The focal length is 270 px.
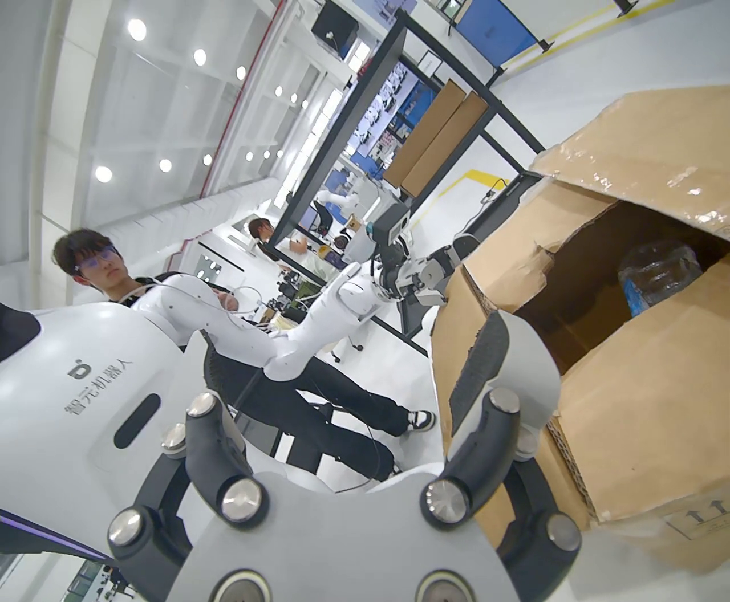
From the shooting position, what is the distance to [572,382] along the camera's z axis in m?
0.176

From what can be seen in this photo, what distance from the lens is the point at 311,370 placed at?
1.063 metres

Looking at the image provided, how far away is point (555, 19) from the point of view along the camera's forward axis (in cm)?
225.7

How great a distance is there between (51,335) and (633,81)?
2398mm

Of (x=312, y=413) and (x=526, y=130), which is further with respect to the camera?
(x=312, y=413)

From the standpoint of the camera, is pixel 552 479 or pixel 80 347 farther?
pixel 80 347

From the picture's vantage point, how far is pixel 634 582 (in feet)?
0.608

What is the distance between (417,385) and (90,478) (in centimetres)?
134.7

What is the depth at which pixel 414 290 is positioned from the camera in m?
0.434

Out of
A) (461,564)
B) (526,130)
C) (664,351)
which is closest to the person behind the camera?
(461,564)

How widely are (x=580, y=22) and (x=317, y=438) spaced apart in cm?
385.5

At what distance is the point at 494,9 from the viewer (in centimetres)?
252.3

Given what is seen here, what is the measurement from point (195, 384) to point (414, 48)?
4276mm

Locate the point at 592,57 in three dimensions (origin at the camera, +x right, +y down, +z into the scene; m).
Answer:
(1.678, -1.780, 1.760)

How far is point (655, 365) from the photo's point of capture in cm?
13.9

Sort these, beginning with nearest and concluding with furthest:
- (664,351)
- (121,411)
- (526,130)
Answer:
1. (664,351)
2. (121,411)
3. (526,130)

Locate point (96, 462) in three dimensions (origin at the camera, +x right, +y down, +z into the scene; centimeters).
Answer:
(-26.0, 15.6, 25.9)

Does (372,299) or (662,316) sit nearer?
(662,316)

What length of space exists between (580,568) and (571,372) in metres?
0.196

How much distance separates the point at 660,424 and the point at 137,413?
0.434 m

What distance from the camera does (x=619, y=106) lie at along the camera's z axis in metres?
0.249

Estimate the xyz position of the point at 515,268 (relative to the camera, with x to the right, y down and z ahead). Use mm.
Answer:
(148, -32, 259)

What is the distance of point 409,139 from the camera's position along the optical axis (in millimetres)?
784
